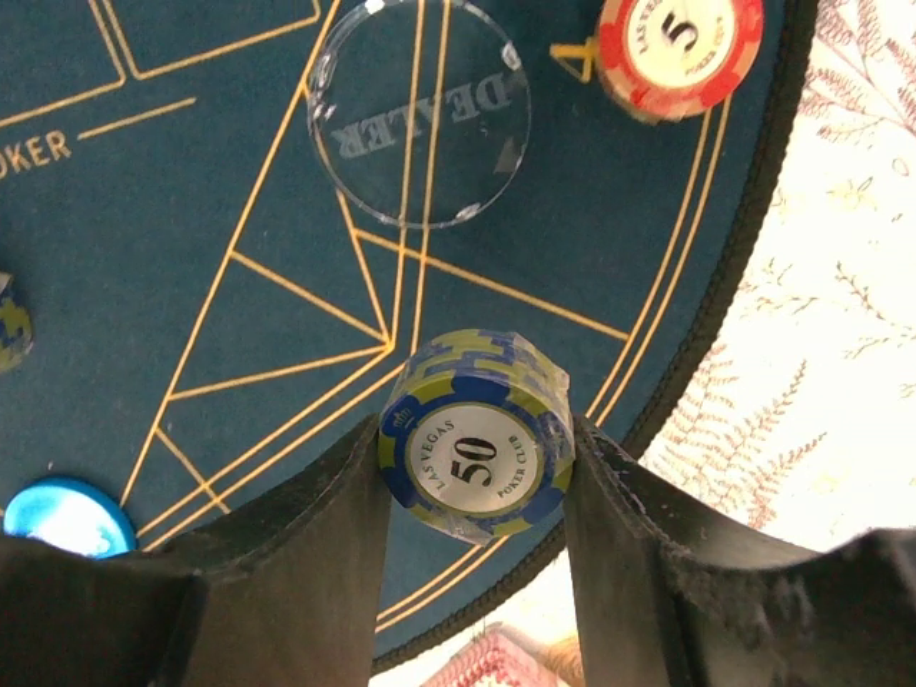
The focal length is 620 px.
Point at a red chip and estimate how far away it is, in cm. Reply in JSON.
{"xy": [677, 43], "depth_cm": 15.4}
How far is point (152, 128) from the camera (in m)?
0.187
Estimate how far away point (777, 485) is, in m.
0.215
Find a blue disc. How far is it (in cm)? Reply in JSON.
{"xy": [62, 514], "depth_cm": 23.2}
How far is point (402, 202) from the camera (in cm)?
18.6
